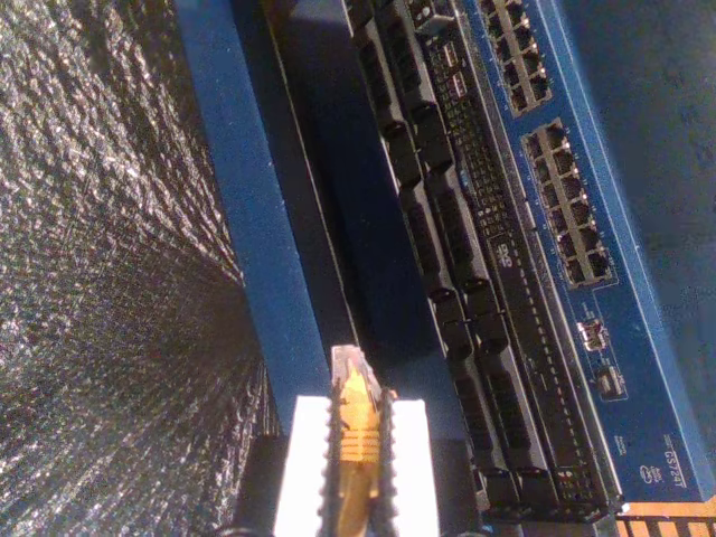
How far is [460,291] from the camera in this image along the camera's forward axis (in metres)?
0.411

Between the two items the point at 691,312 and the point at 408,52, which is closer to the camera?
the point at 691,312

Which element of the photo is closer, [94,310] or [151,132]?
[94,310]

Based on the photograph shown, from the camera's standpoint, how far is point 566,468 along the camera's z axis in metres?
0.375

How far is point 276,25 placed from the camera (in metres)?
0.543

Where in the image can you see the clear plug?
[349, 364]

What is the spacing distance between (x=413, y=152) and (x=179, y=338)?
18.8cm

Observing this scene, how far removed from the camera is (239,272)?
47.3cm

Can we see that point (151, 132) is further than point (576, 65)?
Yes

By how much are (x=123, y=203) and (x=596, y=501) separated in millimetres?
327

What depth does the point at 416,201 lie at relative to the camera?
42.4 centimetres

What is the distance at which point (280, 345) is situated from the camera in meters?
0.515

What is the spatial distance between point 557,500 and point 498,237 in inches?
5.91

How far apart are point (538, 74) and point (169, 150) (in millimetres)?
242

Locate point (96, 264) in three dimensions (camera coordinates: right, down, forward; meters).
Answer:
(-0.162, -0.001, 0.412)

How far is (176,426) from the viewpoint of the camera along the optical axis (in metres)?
0.416

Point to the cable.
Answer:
(359, 418)

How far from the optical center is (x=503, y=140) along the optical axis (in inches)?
15.11

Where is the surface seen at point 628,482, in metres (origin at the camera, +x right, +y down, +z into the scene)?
(0.138, 0.114, 0.361)
